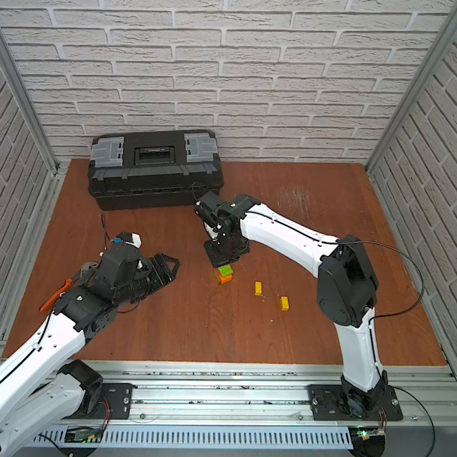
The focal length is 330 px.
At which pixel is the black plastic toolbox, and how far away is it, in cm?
(169, 167), 98.3 cm
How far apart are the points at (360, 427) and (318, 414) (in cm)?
9.8
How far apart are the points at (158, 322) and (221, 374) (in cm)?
20.3
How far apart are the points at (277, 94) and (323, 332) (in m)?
0.707
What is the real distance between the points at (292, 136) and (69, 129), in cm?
78.0
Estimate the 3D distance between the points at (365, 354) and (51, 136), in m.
1.113
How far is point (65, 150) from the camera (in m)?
1.222
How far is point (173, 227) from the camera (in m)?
1.055
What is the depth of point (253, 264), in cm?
98.3
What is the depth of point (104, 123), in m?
1.126
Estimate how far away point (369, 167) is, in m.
1.239
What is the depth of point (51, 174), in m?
1.262
